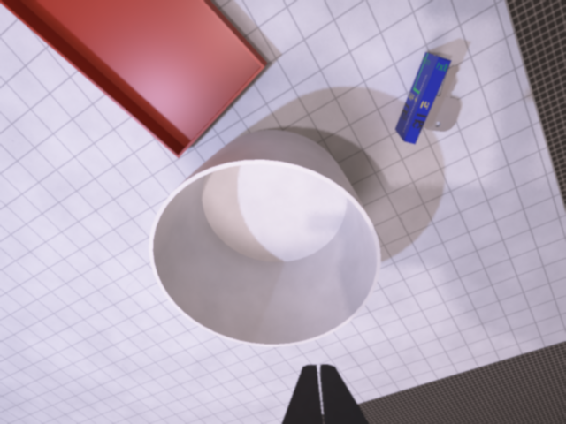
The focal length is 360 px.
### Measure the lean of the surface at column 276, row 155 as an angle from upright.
5°.

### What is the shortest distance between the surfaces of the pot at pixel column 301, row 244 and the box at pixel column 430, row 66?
1.8 in.

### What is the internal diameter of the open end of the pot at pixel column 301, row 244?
5.5 in.

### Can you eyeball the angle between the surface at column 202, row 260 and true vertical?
7°.

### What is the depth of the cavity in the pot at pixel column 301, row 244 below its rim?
3.3 in.

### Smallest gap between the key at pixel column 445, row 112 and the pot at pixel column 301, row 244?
2.6 in.

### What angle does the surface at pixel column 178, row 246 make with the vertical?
7°.

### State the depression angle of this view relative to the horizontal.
60°.

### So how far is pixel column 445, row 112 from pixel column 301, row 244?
6.1 in.

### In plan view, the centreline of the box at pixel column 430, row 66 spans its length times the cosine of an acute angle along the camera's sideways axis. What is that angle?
77°.

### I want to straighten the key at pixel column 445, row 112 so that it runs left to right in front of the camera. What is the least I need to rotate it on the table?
84°.

